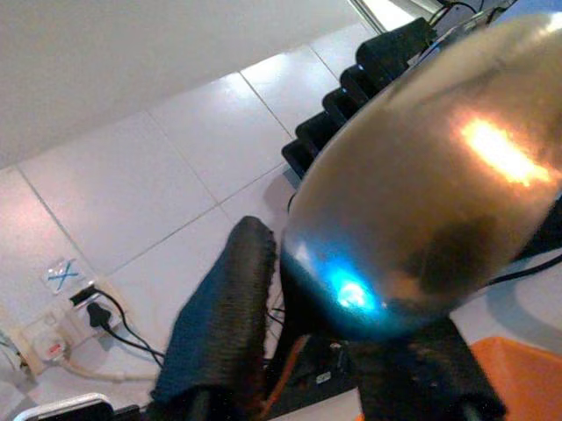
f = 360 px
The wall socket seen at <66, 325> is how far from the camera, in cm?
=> approximately 62.0 centimeters
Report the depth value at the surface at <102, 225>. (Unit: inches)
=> approximately 27.7 inches
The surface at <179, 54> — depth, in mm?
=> approximately 897 millimeters
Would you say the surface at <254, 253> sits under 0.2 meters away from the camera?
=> yes
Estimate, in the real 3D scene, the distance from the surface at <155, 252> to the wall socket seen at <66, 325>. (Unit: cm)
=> approximately 19.8 centimeters
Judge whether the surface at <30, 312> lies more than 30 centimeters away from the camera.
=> yes
